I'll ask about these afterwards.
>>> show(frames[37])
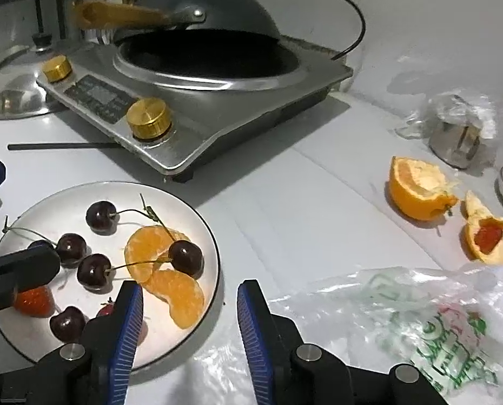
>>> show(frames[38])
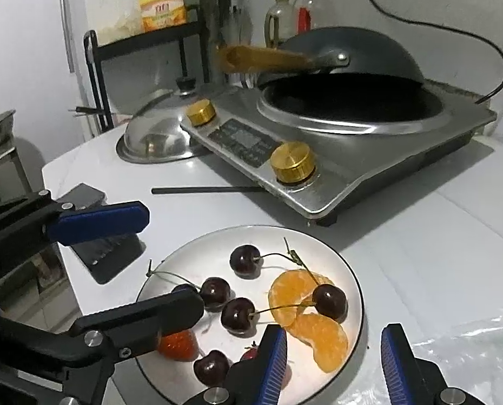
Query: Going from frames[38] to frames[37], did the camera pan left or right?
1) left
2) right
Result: 2
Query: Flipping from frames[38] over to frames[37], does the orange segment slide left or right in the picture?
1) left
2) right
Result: 1
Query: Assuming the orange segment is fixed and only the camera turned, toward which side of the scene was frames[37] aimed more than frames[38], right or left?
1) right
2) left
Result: 1
